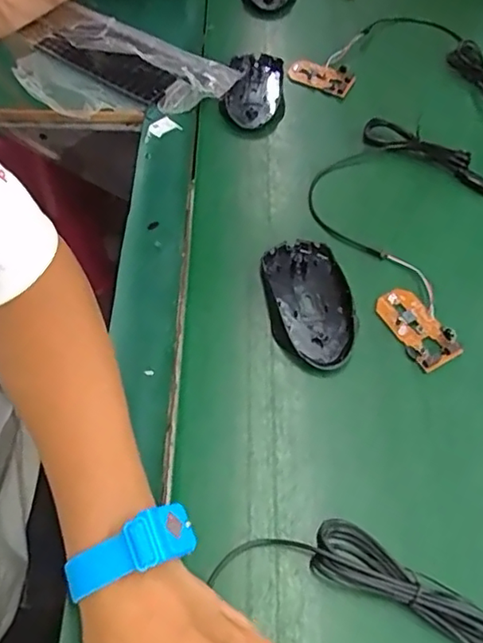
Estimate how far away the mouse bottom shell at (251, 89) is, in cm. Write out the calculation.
Edges: (252, 53), (252, 131)
Real size ≈ 8.2 cm
Apparent size = 131 - 53 = 78 px
Focal length ≈ 570 px
Distance from the camera = focal length · real size / apparent size = 570 · 8.2 / 78 = 59.9 cm
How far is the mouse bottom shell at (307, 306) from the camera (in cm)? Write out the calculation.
Edges: (297, 240), (324, 371)
Real size ≈ 10.5 cm
Apparent size = √((324 - 297)² + (371 - 240)²) = 134 px
Distance from the camera = focal length · real size / apparent size = 570 · 10.5 / 134 = 44.7 cm
